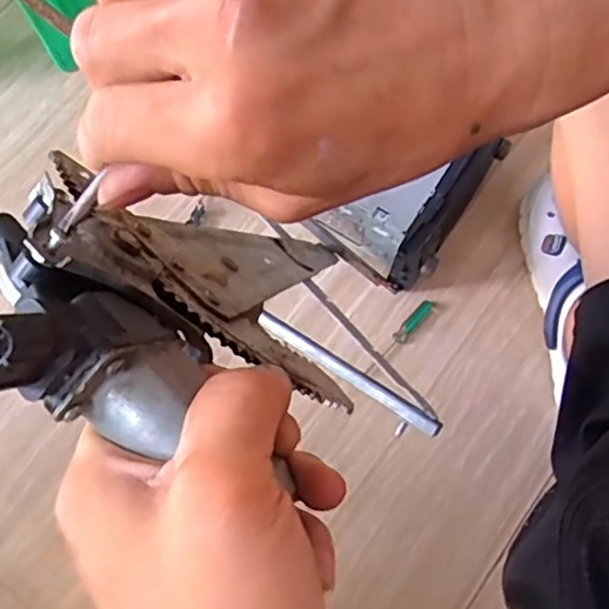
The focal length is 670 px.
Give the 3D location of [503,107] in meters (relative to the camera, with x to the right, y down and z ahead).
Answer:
(0.058, -0.058, 0.195)

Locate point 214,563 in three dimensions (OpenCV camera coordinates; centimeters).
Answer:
(-2.1, 6.2, 16.3)

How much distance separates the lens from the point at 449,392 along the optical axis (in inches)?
26.83

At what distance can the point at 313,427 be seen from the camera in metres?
0.66

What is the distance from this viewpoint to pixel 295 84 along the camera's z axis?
166 mm

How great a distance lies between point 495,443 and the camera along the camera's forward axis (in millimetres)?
668

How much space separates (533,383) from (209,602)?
1.920ft

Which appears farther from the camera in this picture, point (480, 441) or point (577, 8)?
point (480, 441)

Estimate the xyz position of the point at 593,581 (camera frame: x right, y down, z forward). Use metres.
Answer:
(0.145, 0.139, 0.340)

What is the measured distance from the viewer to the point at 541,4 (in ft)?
0.62

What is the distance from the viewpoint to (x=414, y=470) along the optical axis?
652 millimetres

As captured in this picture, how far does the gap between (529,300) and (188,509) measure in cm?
60.3

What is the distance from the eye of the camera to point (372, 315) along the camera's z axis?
69.6 cm

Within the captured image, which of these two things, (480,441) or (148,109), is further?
(480,441)

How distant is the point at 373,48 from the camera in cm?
17.4

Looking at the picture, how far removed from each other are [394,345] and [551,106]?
491 millimetres

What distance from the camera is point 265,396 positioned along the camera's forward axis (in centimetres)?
19.5

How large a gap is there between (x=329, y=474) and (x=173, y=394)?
5.6 centimetres

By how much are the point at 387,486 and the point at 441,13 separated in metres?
0.53

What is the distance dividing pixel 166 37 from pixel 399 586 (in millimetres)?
571
